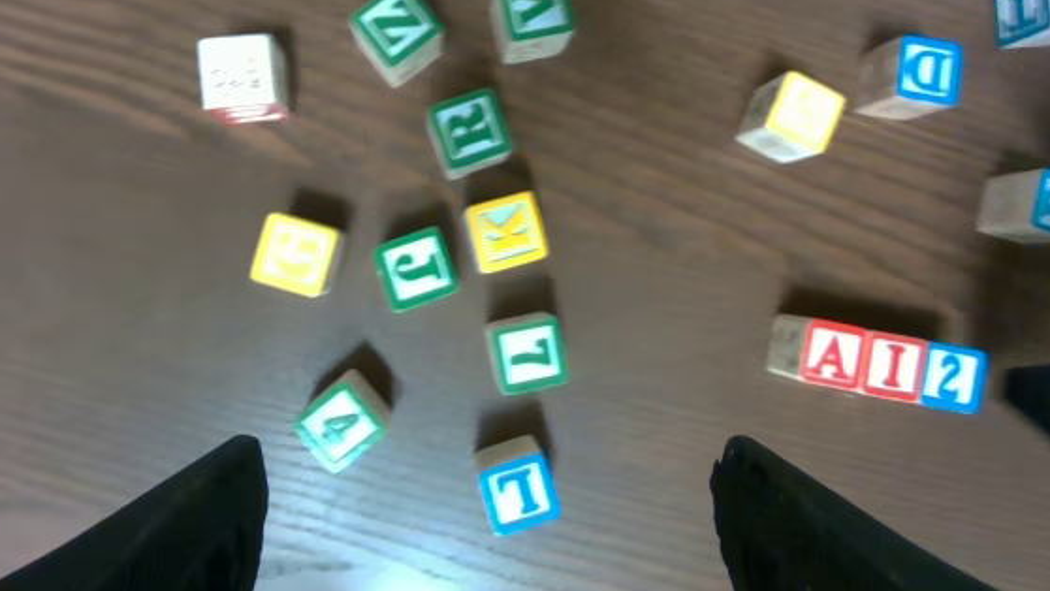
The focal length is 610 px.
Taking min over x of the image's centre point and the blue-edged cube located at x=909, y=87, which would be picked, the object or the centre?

the centre

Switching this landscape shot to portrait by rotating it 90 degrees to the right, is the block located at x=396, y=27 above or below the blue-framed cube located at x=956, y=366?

above

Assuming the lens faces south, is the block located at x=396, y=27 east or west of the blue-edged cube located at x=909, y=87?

east

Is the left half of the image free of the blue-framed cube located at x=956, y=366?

yes

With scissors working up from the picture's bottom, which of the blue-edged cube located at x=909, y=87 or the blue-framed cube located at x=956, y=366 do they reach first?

the blue-framed cube

